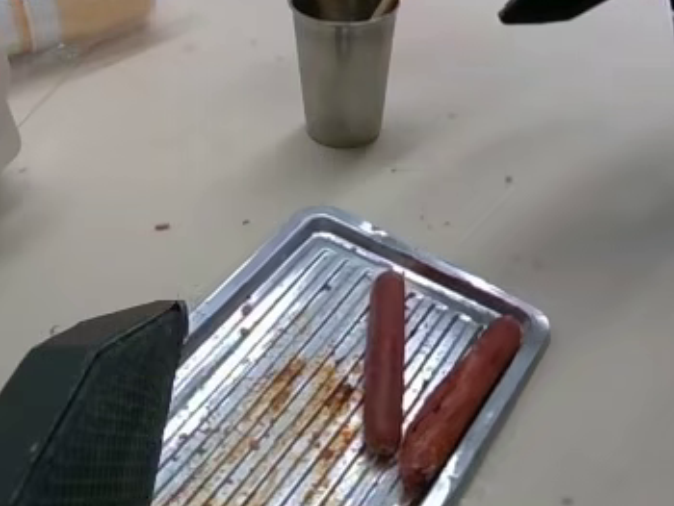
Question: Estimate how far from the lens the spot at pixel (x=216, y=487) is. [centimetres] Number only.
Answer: 29.8

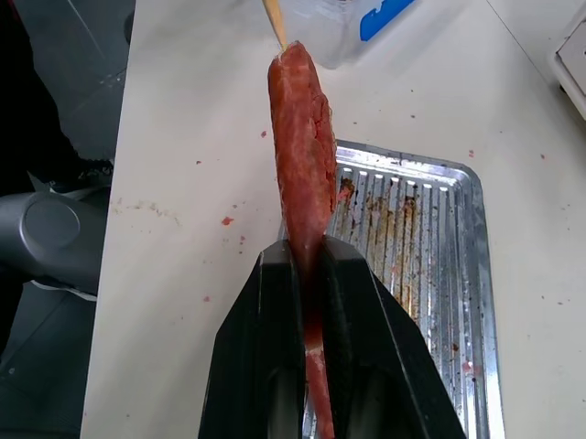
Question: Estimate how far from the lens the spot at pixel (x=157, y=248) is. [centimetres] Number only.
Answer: 26.2

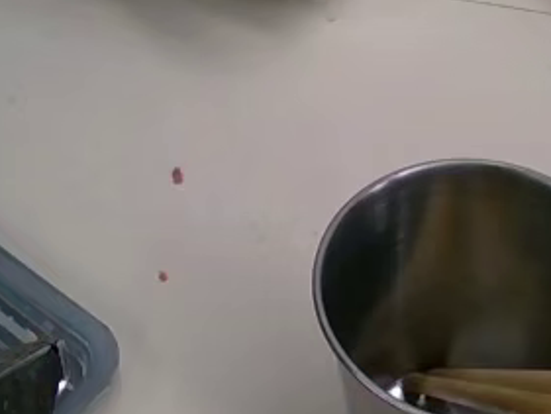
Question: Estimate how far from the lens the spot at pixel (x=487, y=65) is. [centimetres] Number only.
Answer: 32.5

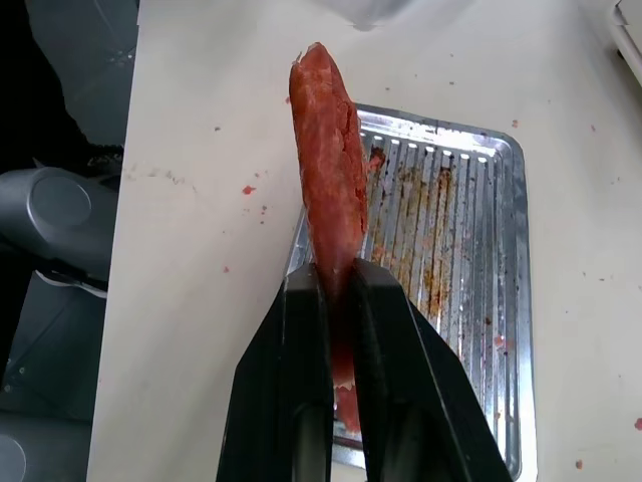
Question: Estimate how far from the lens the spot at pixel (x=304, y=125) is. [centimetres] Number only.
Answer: 10.0

